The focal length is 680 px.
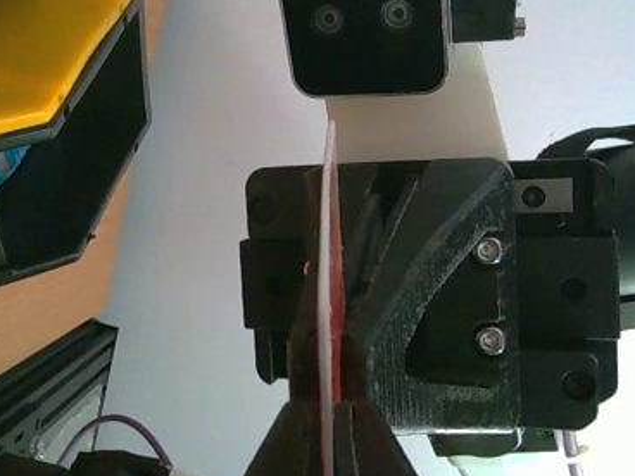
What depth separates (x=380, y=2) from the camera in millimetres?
162

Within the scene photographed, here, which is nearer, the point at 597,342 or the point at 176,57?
the point at 597,342

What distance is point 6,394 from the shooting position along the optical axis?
0.570 m

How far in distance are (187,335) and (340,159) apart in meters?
0.673

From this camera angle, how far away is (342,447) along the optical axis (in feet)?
0.257

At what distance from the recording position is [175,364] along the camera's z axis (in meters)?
0.841

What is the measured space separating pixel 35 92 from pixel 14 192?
0.421 ft

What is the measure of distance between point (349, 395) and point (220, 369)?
2.487 feet

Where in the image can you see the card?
(330, 269)

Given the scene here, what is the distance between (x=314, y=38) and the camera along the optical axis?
17.0 cm

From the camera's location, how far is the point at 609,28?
77.4 centimetres

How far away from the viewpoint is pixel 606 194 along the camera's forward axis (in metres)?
0.173

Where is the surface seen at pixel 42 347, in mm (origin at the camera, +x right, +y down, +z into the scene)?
(-252, 100, 622)

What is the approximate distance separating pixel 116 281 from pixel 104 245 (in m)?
0.102

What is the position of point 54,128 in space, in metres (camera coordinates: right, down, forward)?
(-0.139, -0.058, 0.352)

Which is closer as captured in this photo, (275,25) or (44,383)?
(44,383)

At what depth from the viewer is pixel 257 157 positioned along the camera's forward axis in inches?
31.77

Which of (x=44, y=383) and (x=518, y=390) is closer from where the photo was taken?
(x=518, y=390)
